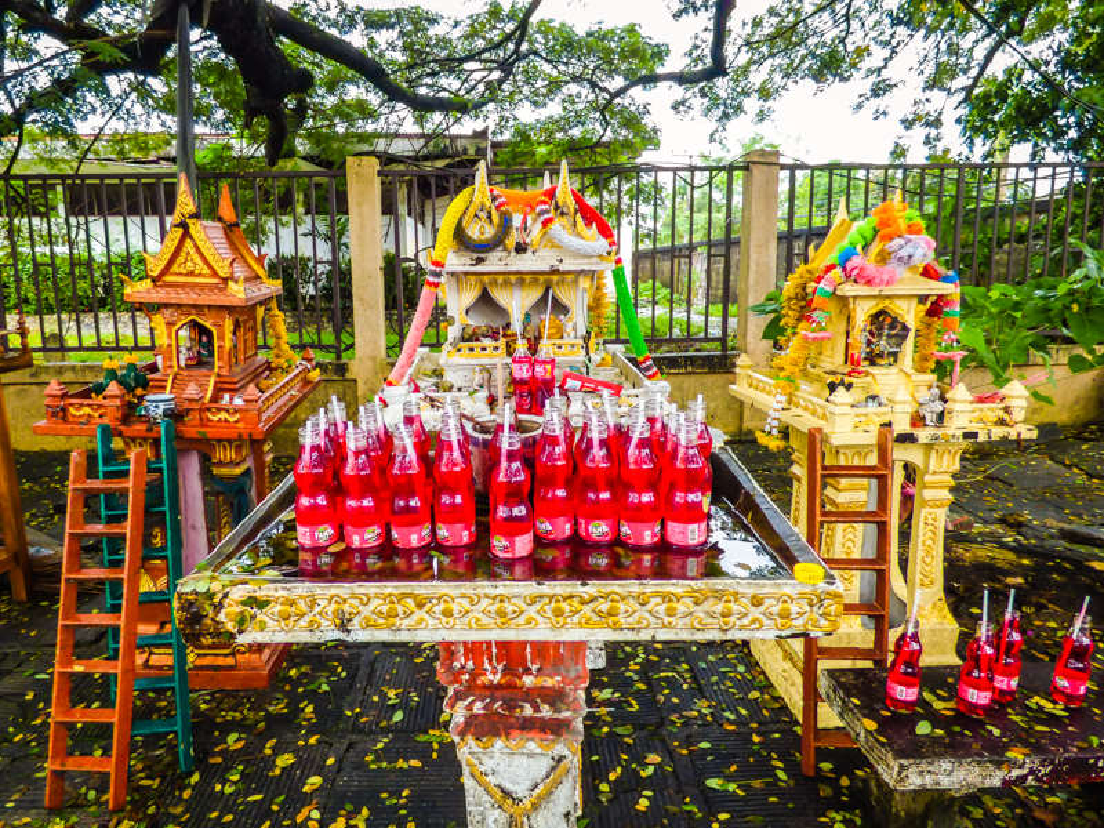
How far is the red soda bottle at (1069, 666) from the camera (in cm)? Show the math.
Edges: (1084, 615), (1066, 705)
Physical span ≈ 36.4 cm
Span in pixels = √((1084 − 1066)² + (705 − 615)²) = 92 px
Focal length ≈ 690 px
Depth = focal length × physical span / span in pixels = 690 × 36.4 / 92 = 273.0 cm
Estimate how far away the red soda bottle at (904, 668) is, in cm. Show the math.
Edges: (912, 613), (897, 710)
Physical span ≈ 38.4 cm
Span in pixels = √((912 − 897)² + (710 − 613)²) = 98 px
Depth = focal length × physical span / span in pixels = 690 × 38.4 / 98 = 270.4 cm
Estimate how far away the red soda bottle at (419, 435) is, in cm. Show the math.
Edges: (404, 402), (431, 478)
Physical span ≈ 27.9 cm
Span in pixels = √((431 − 404)² + (478 − 402)²) = 81 px
Depth = focal length × physical span / span in pixels = 690 × 27.9 / 81 = 237.7 cm
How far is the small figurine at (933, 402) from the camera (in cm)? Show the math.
Edges: (933, 382), (933, 426)
Physical span ≈ 22.5 cm
Span in pixels = 426 − 382 = 44 px
Depth = focal length × physical span / span in pixels = 690 × 22.5 / 44 = 352.8 cm
